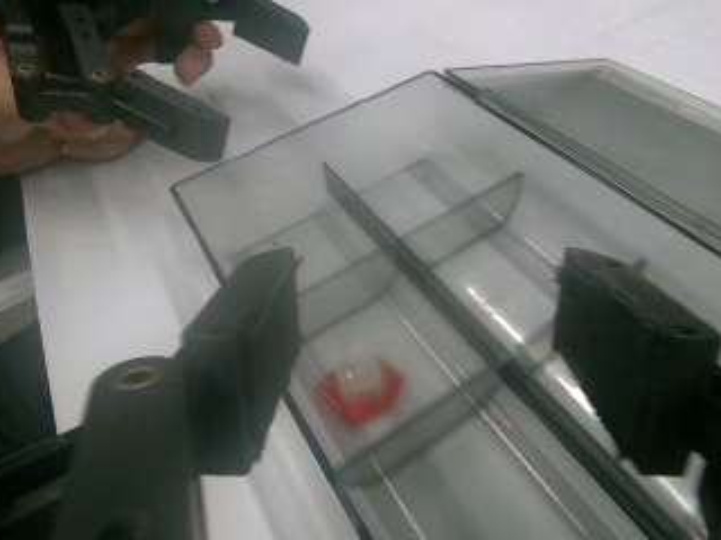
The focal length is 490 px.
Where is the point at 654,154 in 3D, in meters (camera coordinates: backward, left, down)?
(-0.221, -0.138, -0.055)

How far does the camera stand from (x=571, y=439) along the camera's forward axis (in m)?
0.146

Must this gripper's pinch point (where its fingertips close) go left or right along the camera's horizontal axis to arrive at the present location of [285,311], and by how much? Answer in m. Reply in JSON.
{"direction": "left", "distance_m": 0.029}

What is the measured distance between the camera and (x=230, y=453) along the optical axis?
0.071 meters

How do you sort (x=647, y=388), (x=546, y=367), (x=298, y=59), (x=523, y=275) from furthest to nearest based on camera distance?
(x=298, y=59) > (x=523, y=275) > (x=546, y=367) > (x=647, y=388)

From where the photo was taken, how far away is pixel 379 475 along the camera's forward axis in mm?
148

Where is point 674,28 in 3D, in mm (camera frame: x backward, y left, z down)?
(-290, -195, -150)

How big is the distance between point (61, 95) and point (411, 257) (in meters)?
0.138

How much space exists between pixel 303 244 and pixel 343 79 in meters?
0.137

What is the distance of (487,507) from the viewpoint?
138mm

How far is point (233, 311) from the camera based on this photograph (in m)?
0.075

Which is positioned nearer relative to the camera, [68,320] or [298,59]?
[68,320]

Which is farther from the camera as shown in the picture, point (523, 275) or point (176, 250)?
point (176, 250)

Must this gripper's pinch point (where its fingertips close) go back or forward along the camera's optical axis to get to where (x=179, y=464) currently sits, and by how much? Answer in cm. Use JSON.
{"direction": "back", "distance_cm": 5.7}

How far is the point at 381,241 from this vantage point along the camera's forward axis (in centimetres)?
19.5

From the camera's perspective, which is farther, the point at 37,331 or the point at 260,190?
the point at 37,331

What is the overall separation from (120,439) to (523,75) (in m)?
0.284

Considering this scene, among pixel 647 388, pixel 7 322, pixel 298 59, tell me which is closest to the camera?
pixel 647 388

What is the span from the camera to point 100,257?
0.234 m

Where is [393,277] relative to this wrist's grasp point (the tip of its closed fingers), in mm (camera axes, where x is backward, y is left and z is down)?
(-80, 2, -3)

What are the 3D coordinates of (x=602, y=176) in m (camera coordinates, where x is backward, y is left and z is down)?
(-0.156, -0.080, -0.031)

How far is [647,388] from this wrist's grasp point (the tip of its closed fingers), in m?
0.052

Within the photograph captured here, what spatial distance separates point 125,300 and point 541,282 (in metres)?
0.172

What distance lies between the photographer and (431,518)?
0.452 ft

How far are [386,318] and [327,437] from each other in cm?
4.8

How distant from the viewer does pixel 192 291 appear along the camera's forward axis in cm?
21.0

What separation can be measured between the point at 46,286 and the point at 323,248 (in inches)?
5.00
